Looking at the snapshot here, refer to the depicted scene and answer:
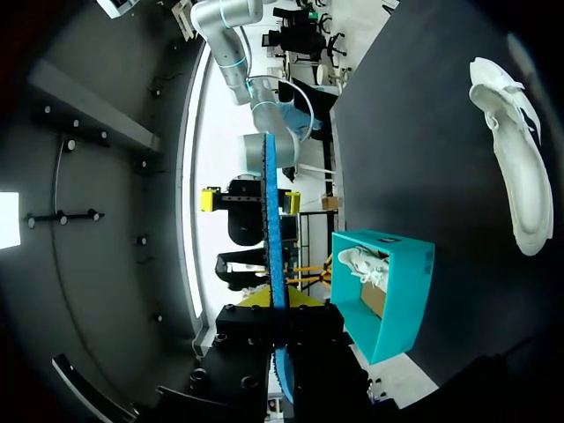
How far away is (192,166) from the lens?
10.201 feet

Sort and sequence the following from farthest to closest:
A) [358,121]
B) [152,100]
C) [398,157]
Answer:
1. [152,100]
2. [358,121]
3. [398,157]

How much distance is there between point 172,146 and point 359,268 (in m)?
3.385

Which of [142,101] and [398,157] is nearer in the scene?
[398,157]

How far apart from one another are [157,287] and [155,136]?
2677 millimetres

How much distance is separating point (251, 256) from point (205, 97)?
3.341 m

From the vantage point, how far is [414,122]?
330mm

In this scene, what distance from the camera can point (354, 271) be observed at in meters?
0.536

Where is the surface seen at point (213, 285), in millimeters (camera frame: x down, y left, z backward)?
(1312, 1262, -3210)

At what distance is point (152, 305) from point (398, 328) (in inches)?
139.96

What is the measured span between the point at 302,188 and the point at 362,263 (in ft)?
9.067

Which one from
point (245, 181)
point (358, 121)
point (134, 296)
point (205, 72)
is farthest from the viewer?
point (205, 72)

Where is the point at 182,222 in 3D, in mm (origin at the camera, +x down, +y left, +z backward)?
(107, 1603, -2773)

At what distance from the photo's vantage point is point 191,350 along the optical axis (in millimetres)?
2760

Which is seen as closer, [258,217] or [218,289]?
[258,217]

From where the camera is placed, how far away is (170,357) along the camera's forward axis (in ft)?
7.613

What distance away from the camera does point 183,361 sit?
2.403 metres

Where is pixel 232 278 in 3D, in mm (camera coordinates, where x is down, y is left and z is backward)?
(784, 606, -2211)

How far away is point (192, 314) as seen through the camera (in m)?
2.848

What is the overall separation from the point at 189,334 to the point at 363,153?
4.035 m

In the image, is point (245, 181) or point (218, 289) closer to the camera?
point (245, 181)

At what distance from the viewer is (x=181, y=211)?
2.768 metres

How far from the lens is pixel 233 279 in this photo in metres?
2.214
